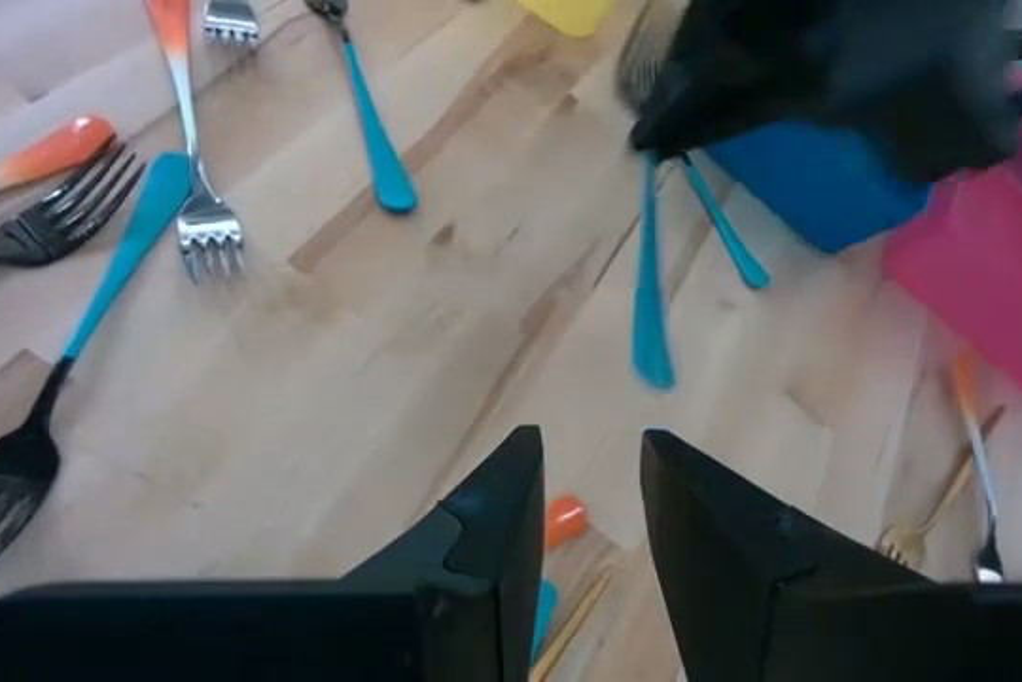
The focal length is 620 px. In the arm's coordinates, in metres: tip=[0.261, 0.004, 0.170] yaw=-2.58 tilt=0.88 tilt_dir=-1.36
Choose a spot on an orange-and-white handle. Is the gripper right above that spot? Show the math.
Orange-and-white handle: at (69, 144)
Where the gripper would land: (402, 567)
Offset right in the picture: about -0.170 m
Offset up in the picture: about 0.172 m
Picture right, in the arm's axes = (cos(yaw), sin(yaw)) = (cos(-2.58), sin(-2.58)) = (-0.846, -0.533)
Picture up, in the arm's axes = (-sin(yaw), cos(yaw)) = (0.533, -0.846)
Move = offset right * picture right + offset up * picture up = -0.170 * (-0.846, -0.533) + 0.172 * (0.533, -0.846) = (0.235, -0.055) m
New position = tip + move = (0.261, 0.004) + (0.235, -0.055) = (0.496, -0.051) m
Length of the move = sqrt(0.235^2 + (-0.055)^2) = 0.241 m
Lined up (within 0.02 m)? 0.241 >= 0.02, so no
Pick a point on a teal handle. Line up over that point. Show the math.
Teal handle: at (392, 182)
Where the gripper would land: (402, 567)
Offset right in the picture: about -0.026 m
Offset up in the picture: about 0.194 m
Picture right, in the arm's axes = (cos(yaw), sin(yaw)) = (cos(-2.58), sin(-2.58)) = (-0.846, -0.533)
Picture up, in the arm's axes = (-sin(yaw), cos(yaw)) = (0.533, -0.846)
Move = offset right * picture right + offset up * picture up = -0.026 * (-0.846, -0.533) + 0.194 * (0.533, -0.846) = (0.125, -0.150) m
New position = tip + move = (0.261, 0.004) + (0.125, -0.150) = (0.386, -0.146) m
Length of the move = sqrt(0.125^2 + (-0.150)^2) = 0.195 m
Already lined up (within 0.02 m)? 0.195 >= 0.02, so no
